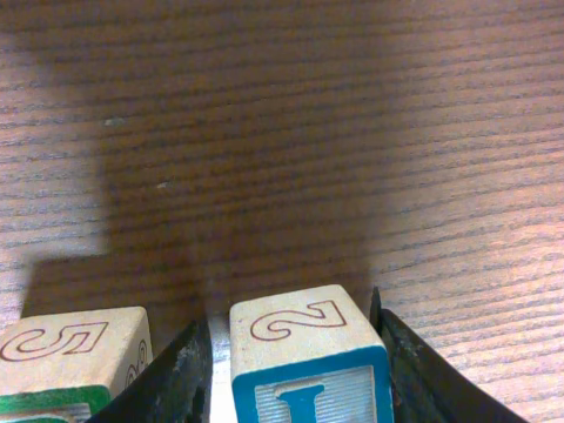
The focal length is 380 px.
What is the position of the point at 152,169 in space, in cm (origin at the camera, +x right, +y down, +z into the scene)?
(-3.0, -1.0, 8.8)

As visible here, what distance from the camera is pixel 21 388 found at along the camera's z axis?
0.214 ft

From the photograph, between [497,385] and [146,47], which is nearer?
[146,47]

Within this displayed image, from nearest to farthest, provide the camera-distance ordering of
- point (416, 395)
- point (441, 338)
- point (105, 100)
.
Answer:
point (416, 395)
point (105, 100)
point (441, 338)

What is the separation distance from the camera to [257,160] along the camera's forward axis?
3.59 inches

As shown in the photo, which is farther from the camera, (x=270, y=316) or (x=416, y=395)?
(x=270, y=316)

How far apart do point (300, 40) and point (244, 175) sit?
34 mm

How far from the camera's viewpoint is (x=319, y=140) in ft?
0.302

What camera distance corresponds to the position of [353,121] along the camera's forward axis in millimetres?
92

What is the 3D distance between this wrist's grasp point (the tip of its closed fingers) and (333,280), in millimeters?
22

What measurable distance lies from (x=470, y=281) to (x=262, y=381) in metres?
0.068

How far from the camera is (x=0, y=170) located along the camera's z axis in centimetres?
8.4

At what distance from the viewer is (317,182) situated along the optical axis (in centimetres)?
9.4

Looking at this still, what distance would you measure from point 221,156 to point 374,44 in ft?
0.147

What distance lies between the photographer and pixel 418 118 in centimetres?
9.4

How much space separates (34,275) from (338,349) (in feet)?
0.237

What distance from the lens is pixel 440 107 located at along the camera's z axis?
9.5 centimetres

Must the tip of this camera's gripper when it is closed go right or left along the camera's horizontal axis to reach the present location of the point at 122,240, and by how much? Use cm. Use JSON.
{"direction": "left", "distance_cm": 3.8}

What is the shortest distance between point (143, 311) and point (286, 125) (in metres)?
0.057

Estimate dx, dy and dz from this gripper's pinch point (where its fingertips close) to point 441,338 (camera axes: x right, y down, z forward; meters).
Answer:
(0.045, 0.002, 0.013)

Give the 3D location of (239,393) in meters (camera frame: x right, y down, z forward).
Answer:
(-0.008, 0.032, 0.068)

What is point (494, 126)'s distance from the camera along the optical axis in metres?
0.097

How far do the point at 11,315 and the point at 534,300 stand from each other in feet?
0.456

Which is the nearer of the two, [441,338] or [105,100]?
[105,100]

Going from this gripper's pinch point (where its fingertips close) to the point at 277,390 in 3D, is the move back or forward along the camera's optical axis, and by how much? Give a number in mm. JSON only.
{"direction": "back", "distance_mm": 26}

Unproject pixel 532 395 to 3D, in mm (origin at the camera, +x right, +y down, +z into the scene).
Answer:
(77, 57, 116)

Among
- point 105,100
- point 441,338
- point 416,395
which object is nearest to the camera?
point 416,395
